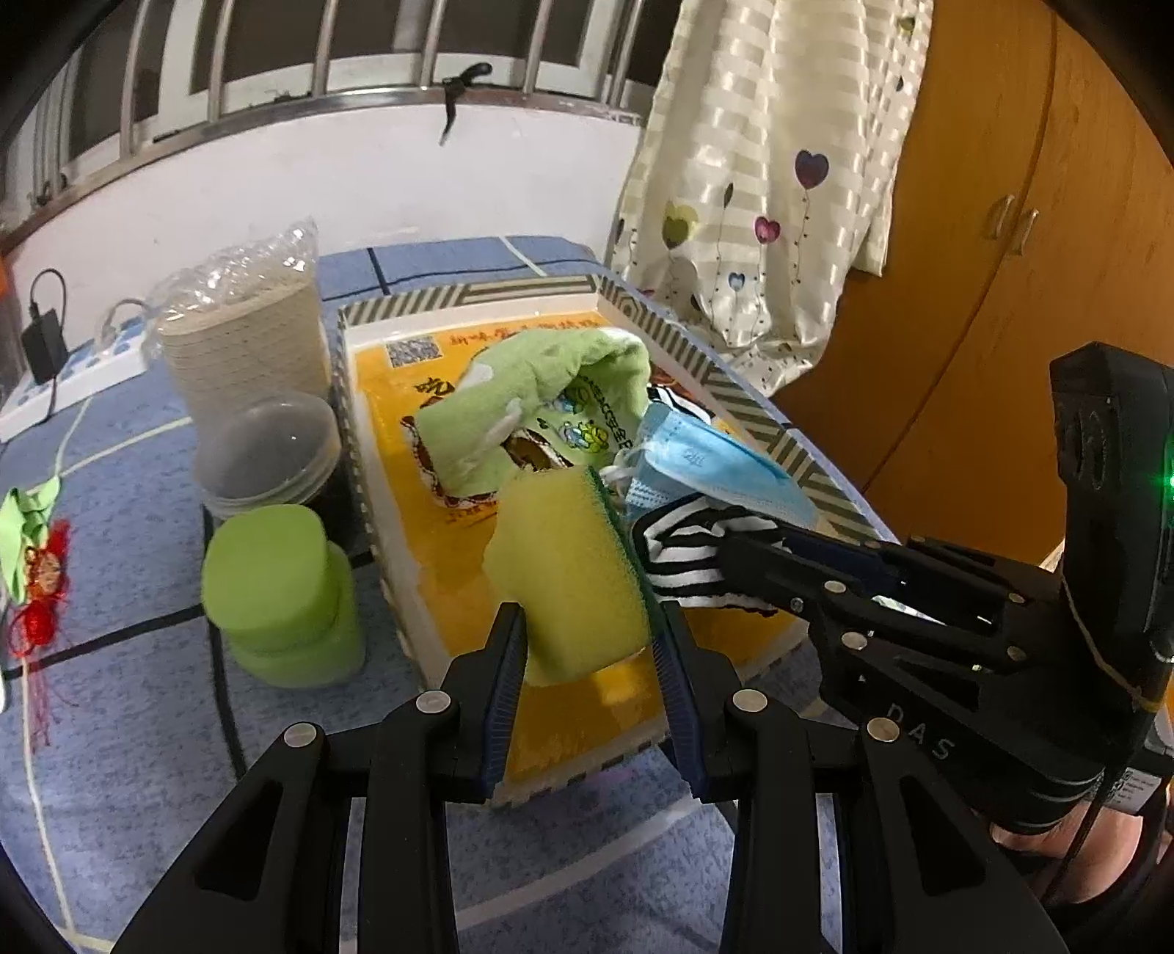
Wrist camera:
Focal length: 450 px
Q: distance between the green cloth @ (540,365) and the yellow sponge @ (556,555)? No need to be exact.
4in

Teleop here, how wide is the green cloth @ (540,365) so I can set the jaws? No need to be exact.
2in

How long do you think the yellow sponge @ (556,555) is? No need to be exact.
2in

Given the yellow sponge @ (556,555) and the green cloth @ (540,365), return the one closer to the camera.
The yellow sponge

